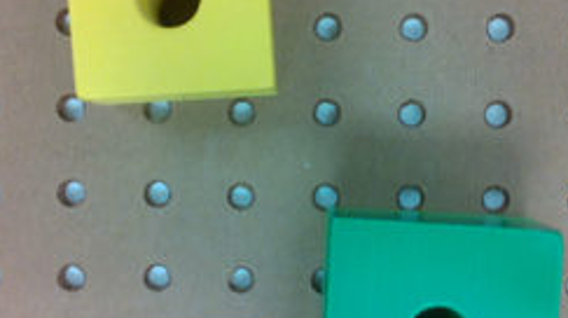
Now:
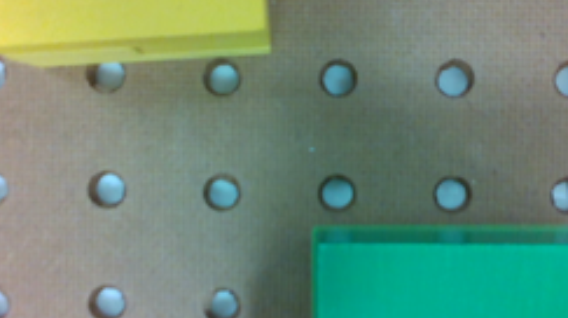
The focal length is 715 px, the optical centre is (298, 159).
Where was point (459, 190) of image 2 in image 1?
[415, 195]
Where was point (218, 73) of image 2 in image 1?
[238, 108]
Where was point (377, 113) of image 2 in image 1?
[355, 138]
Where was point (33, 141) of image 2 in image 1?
[104, 158]
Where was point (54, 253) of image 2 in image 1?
[118, 240]
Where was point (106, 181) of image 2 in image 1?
[156, 187]
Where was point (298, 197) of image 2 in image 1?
[296, 200]
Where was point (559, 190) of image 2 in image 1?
[488, 195]
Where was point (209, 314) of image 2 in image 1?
[231, 285]
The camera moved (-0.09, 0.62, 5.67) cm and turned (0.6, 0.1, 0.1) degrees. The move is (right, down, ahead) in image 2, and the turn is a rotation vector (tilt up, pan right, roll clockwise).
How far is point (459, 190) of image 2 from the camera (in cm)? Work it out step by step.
Match in image 1: (415, 195)
Lens distortion: small
With the camera's turn undone = (415, 195) rotated by (-0.6, -0.1, -0.1) degrees = (414, 202)
Disparity in x = 414 - 459 = -45 px
Pixels from centre = 414 - 298 = 116 px
Depth = (focal length * move right - pixels from centre * move ahead) / disparity = (715 * (-0.09) - 116 * 5.67) / (-45) = (-64.35 - 657.72) / (-45) = -722.07 / (-45) = 16.0 cm
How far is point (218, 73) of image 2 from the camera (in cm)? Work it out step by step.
Match in image 1: (238, 108)
Lens distortion: small
With the camera's turn undone = (238, 108) rotated by (-0.6, -0.1, -0.1) degrees = (237, 116)
Disparity in y = 116 - 73 = 43 px
Pixels from centre = 116 - 159 = -43 px
Depth = (focal length * move down - pixels from centre * move ahead) / disparity = (715 * 0.62 - (-43) * 5.67) / 43 = (443.3 - (-243.81)) / 43 = 687.11 / 43 = 16.0 cm
